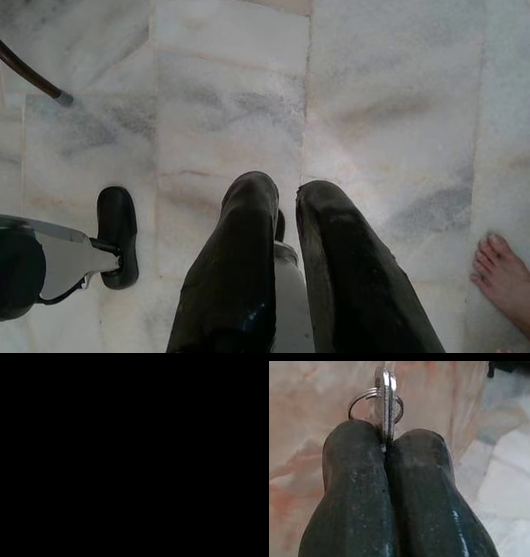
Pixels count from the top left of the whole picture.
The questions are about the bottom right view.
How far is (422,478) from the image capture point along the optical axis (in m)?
0.073

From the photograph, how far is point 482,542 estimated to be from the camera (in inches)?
2.56

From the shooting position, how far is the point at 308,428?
316mm

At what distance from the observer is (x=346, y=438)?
88 millimetres

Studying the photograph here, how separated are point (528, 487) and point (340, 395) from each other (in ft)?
2.779

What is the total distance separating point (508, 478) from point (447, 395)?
57.5 cm

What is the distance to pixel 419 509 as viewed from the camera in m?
0.066

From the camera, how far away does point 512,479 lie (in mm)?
1078

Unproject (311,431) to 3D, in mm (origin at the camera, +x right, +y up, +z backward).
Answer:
(-81, 25, -322)

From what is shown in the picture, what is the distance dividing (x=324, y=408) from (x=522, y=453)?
93.7 cm

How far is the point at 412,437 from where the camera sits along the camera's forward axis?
92 millimetres

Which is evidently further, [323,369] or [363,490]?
[323,369]

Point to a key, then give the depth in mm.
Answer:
[384, 395], 91 mm

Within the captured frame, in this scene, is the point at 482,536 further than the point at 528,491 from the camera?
No

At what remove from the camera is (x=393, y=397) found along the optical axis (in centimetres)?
9.3

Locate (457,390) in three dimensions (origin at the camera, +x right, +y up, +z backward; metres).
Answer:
(0.096, 0.116, -0.612)

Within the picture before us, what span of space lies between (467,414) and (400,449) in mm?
650

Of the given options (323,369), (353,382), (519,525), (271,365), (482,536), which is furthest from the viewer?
(519,525)
